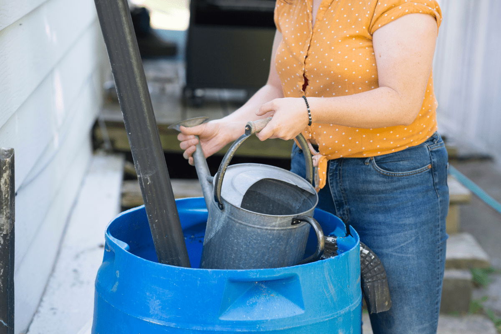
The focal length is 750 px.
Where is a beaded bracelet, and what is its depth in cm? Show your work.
Position in the image: (308, 110)
Opposite edges: (303, 95), (310, 125)
Apparent span = sqrt((310 - 303)^2 + (125 - 95)^2) = 31 px
Physical span ≈ 5.9 cm
Distance = focal length * physical span / apparent span = 750 * 5.9 / 31 = 142.7 cm
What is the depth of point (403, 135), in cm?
166.1
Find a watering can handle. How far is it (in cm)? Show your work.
Position in the image: (239, 141)
Opposite edges: (217, 170), (305, 141)
Apparent span = sqrt((305 - 217)^2 + (170 - 141)^2) = 93 px
Physical span ≈ 17.5 cm
Distance = focal length * physical span / apparent span = 750 * 17.5 / 93 = 141.1 cm
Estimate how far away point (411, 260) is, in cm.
167.4
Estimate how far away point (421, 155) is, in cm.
167.7
